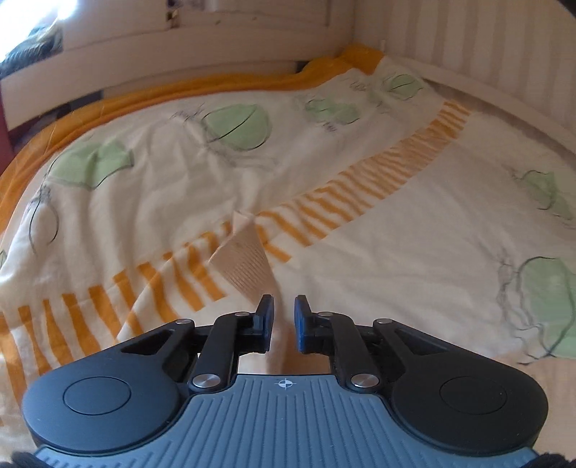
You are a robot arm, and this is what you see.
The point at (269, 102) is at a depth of 0.467 meters.
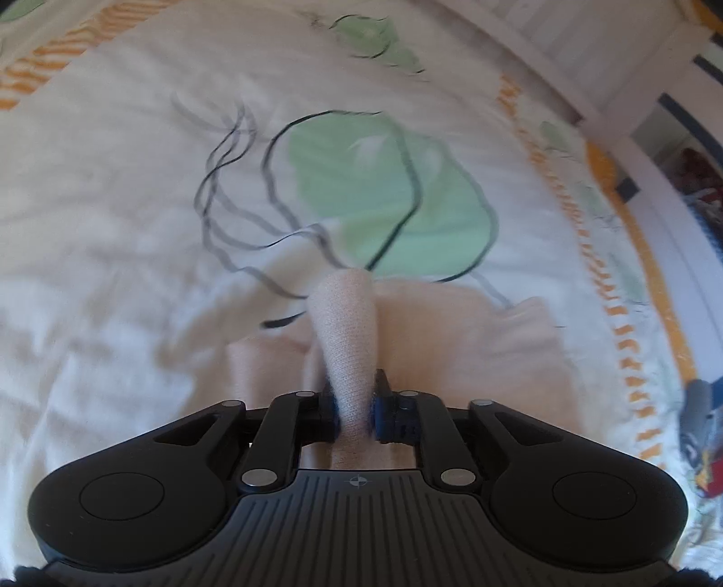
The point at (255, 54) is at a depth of 0.314 meters.
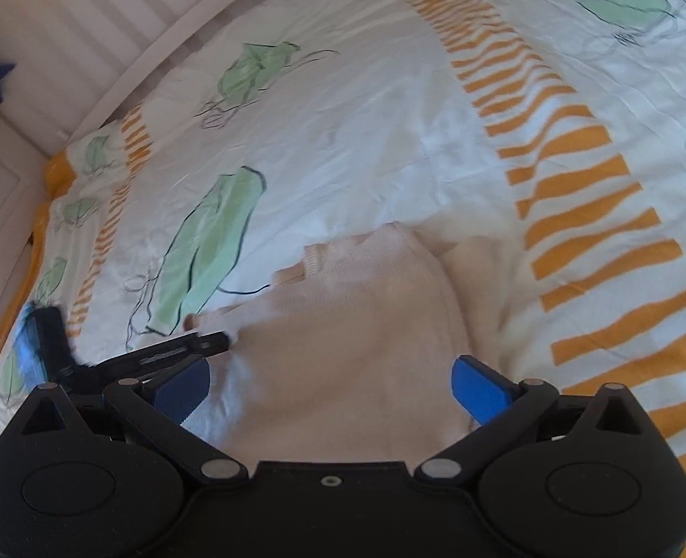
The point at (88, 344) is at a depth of 0.539 meters.
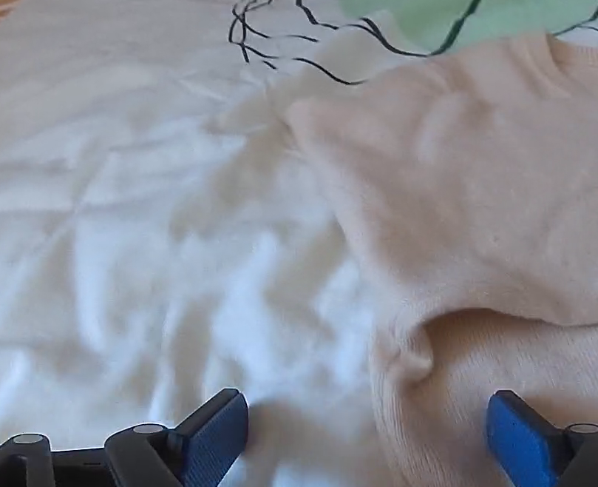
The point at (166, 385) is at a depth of 0.151 meters.
